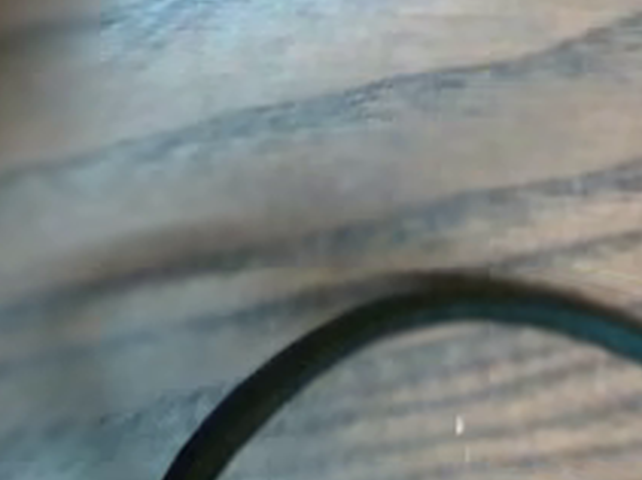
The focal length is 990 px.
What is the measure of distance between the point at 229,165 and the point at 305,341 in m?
0.024

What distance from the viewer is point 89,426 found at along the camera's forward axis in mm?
114

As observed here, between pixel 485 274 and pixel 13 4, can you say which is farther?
pixel 485 274

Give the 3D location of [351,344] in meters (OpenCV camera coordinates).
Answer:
(0.003, 0.012, 0.120)

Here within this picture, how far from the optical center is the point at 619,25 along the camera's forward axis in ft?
0.384

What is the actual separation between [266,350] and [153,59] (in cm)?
3.7

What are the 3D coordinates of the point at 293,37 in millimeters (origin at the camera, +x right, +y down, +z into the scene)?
(-3, -21, 105)

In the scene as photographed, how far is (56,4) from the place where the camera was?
9.6 centimetres

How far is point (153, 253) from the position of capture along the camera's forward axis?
4.28 inches

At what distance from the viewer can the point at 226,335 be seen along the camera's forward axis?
4.54 inches

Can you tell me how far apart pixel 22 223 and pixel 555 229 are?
6.2 centimetres

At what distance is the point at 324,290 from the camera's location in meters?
0.117

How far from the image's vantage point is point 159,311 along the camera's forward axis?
11.1 centimetres

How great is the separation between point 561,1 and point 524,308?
0.036 m

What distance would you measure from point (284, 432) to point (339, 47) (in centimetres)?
4.7

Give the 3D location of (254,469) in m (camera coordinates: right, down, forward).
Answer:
(-0.009, 0.028, 0.123)

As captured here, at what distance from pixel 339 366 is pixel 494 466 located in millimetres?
27

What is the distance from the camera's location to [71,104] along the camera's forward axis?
0.100 m

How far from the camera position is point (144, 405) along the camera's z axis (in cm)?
11.5
